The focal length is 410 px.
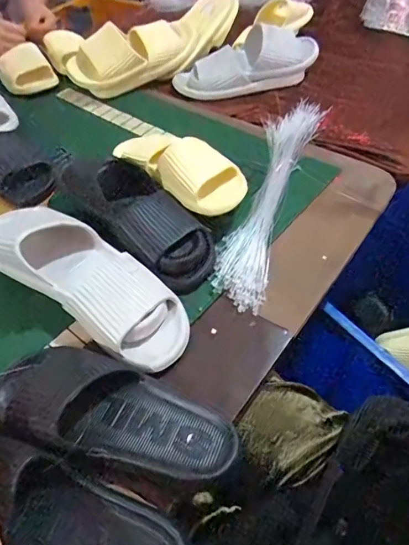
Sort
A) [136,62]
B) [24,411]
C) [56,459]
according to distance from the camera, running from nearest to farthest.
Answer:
[56,459] < [24,411] < [136,62]

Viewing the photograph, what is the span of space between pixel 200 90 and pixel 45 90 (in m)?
0.351

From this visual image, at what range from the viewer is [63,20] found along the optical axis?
1.526 m

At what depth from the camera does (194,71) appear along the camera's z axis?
0.845 metres

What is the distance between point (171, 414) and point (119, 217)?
306 mm

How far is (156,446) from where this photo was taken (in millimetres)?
406

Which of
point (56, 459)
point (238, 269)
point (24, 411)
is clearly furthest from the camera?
point (238, 269)

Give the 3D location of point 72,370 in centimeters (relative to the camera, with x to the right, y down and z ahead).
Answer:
(-15.1, 11.1, 46.8)

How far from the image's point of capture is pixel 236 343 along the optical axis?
50.8 centimetres

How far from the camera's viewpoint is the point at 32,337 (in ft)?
1.709

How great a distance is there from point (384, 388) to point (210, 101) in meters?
0.648

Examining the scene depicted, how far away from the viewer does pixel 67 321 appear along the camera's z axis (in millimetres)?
530

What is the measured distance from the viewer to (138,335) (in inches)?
18.93

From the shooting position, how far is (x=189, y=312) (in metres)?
0.527

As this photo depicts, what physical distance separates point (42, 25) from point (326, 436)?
1095 mm

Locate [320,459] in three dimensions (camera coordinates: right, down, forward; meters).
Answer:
(0.132, 0.212, 0.465)

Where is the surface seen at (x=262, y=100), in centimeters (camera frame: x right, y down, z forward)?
(11.7, -34.3, 81.9)

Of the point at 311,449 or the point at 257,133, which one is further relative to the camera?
the point at 257,133

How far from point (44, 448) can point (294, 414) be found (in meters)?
0.285

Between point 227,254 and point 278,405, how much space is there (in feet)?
0.673

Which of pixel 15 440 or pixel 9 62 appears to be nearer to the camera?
pixel 15 440

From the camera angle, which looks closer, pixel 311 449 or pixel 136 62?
pixel 311 449

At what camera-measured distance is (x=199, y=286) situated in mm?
541
